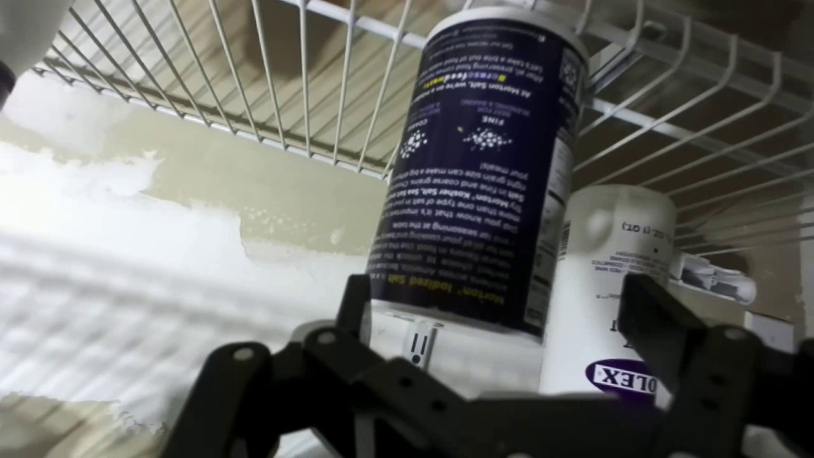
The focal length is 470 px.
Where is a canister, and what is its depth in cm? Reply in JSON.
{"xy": [483, 166], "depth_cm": 18.9}
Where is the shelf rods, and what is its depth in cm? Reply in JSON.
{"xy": [356, 22], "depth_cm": 23.9}
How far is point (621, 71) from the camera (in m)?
0.232
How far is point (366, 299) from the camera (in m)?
0.139
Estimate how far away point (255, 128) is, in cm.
42.6
